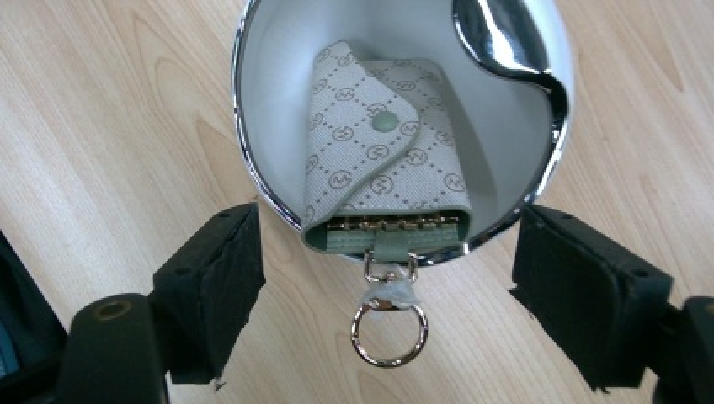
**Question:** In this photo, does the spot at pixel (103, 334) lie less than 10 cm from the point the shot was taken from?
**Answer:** yes

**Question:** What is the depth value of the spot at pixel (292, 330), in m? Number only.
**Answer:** 0.223

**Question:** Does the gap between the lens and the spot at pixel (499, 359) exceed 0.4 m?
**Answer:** no

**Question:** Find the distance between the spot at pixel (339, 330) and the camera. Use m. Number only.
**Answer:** 0.226

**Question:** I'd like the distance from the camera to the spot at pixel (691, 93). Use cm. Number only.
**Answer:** 24.4

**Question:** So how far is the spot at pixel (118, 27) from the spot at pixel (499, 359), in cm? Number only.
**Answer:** 31.0

